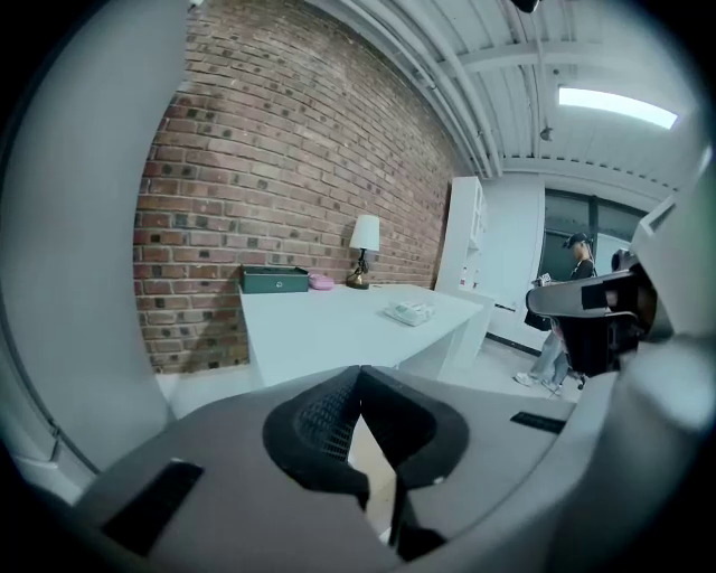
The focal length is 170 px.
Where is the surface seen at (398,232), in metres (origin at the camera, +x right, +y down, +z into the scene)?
(0.303, -0.383, 1.249)

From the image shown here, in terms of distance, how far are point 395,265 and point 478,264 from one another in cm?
168.2

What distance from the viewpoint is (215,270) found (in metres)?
0.542

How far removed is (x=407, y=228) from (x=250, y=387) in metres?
1.480

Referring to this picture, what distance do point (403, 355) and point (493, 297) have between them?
1.725 meters

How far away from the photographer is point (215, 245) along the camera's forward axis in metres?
0.524

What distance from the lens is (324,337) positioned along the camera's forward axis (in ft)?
1.186

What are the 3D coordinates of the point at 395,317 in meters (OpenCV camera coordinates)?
(0.116, 0.112, 0.529)

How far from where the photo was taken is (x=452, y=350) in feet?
3.664

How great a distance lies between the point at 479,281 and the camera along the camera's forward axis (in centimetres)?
243.1

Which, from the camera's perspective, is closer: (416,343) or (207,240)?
(416,343)

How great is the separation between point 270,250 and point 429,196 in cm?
145.3

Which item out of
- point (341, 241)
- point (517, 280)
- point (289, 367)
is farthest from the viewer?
point (517, 280)

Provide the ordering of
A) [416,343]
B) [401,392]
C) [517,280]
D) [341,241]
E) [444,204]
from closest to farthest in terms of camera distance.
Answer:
[401,392]
[416,343]
[341,241]
[444,204]
[517,280]

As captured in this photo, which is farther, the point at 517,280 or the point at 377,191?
the point at 517,280

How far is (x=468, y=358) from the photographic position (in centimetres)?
153.1

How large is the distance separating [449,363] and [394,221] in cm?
115.8

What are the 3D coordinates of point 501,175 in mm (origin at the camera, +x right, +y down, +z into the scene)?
(2319, -1745, 1991)

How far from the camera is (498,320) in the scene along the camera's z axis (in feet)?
7.338

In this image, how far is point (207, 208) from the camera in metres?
0.472

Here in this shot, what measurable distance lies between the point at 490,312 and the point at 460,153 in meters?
2.148

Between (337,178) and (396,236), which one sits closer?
(337,178)

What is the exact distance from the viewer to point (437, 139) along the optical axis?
4.478ft
